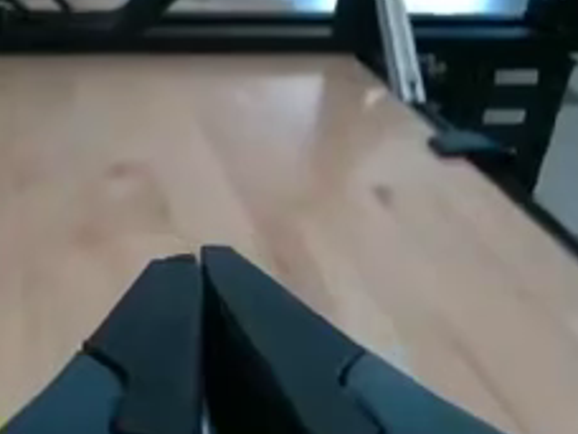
What's the camera's distance to the spot at pixel column 237, row 262? Roughly 10.2 cm from the viewpoint.
Distance, the spot at pixel column 92, row 214 to the spot at pixel column 176, row 145? ~11.7 cm
Verify: the spot at pixel column 92, row 214 has smaller depth from the camera than the spot at pixel column 11, row 46. Yes.
How do the spot at pixel column 176, row 145 and the spot at pixel column 269, row 67 compare, which is closer to the camera? The nearer one is the spot at pixel column 176, row 145.
If I'm looking through this camera, how far away is the spot at pixel column 308, row 427? The depth is 6.6 cm.
What distance separates the spot at pixel column 191, row 402 from the camera? 6.8 cm or so.
Taking depth into account, what's the distance between the spot at pixel column 191, row 402 and the spot at pixel column 269, row 67? 70.0 cm
